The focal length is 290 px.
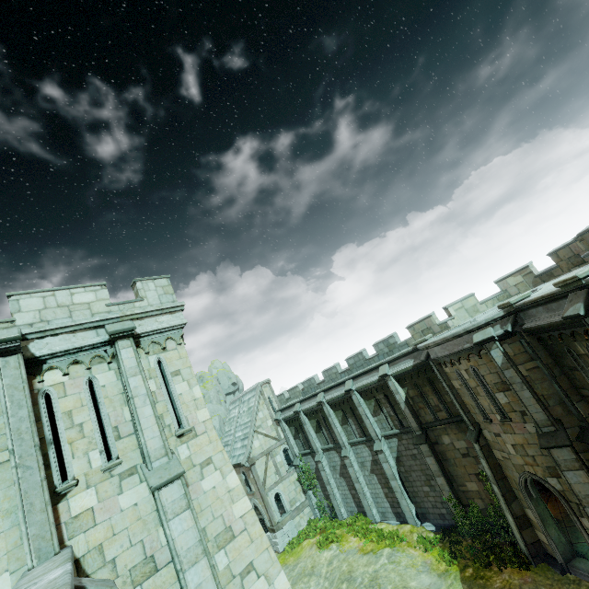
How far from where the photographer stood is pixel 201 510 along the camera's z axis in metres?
8.22

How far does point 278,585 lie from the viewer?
8125 millimetres

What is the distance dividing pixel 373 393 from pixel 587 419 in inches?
472

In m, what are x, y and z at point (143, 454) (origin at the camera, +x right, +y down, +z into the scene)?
(-4.25, 4.49, 8.27)

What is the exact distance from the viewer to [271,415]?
99.1 ft

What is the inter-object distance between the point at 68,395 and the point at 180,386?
9.67 feet

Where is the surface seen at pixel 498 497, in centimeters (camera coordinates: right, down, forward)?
(994, 990, 1437)

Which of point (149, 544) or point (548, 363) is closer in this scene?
point (149, 544)

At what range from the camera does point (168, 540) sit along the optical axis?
7.17 meters

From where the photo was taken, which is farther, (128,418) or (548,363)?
(548,363)

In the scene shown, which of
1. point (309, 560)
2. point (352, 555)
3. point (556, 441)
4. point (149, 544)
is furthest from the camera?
point (309, 560)

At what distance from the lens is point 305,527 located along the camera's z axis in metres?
25.6

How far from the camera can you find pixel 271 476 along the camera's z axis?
27266 mm

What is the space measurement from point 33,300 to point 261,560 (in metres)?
9.85

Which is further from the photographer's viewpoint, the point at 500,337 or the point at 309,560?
the point at 309,560

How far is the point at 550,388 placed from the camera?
37.6ft

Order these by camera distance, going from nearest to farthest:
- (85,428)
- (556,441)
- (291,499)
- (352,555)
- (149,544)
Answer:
(149,544) < (85,428) < (556,441) < (352,555) < (291,499)

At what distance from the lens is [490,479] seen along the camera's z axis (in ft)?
47.8

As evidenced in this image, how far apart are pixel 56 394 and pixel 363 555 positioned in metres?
20.5

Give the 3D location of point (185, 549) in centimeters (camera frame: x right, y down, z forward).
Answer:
(-268, 627, 723)

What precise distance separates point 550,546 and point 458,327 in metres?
10.1

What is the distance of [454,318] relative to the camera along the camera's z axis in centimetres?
2028

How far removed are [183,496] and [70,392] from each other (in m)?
4.19
